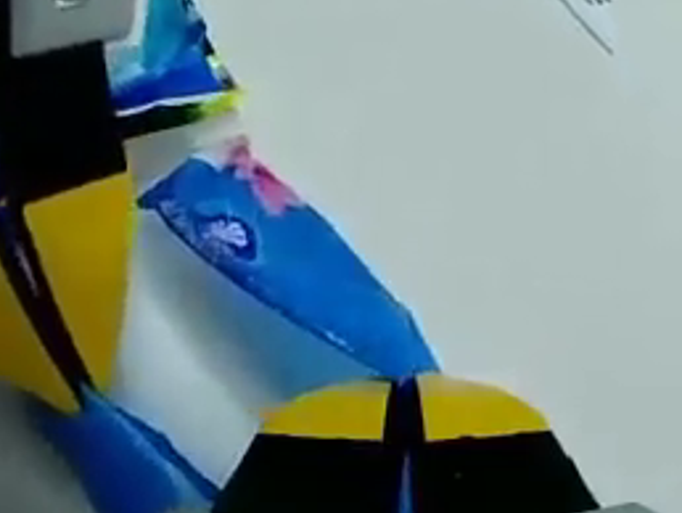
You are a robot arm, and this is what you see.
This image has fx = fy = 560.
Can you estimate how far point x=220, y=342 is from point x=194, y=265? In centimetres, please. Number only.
2.8
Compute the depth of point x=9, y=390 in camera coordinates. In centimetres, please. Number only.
15.5
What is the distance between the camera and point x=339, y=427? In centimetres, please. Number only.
9.4
